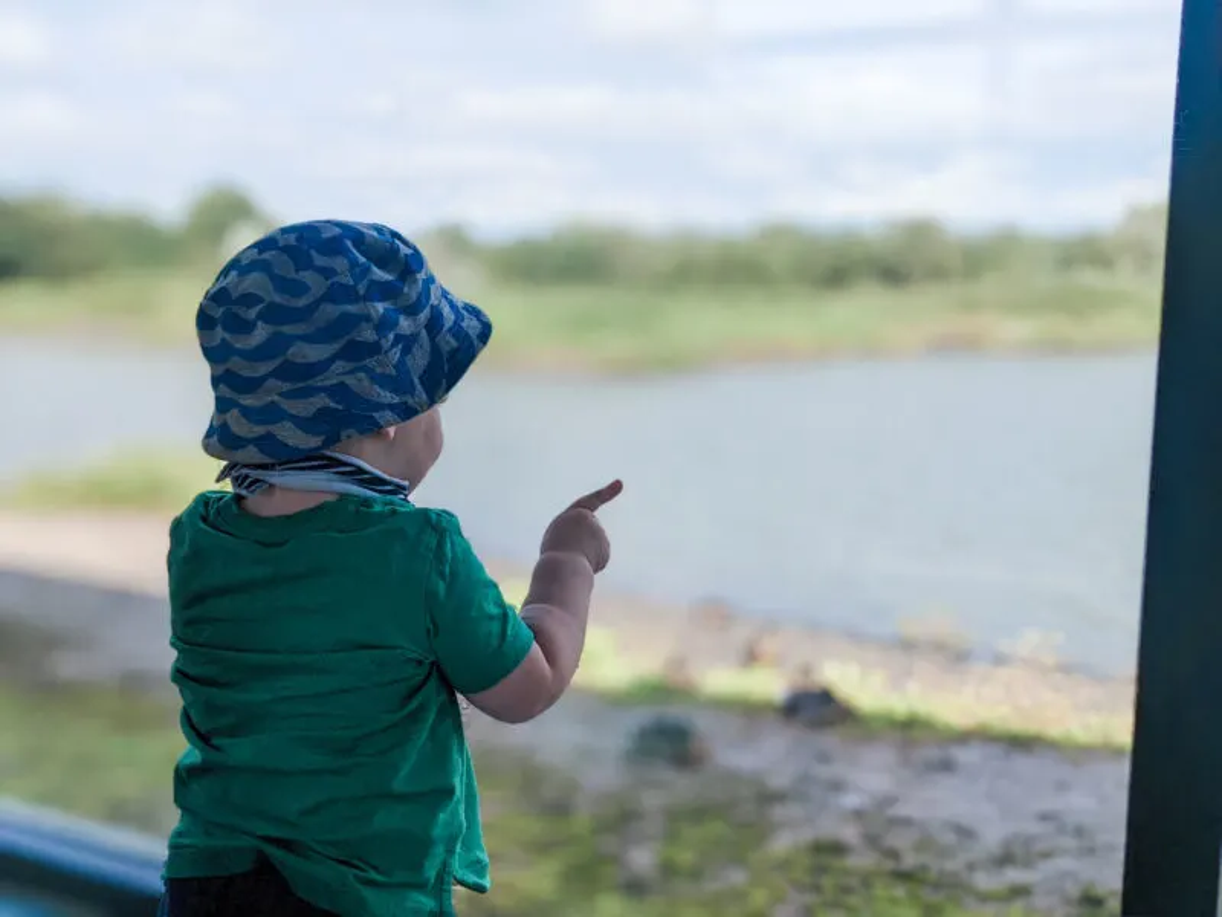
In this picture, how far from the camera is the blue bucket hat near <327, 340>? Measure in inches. About 56in.
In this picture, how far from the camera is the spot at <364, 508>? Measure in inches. About 57in.
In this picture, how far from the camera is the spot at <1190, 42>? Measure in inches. About 61in.
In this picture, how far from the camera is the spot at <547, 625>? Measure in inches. About 59in.
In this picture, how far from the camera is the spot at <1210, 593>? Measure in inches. About 63in.
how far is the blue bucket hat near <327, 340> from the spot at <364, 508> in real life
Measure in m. About 0.13m.
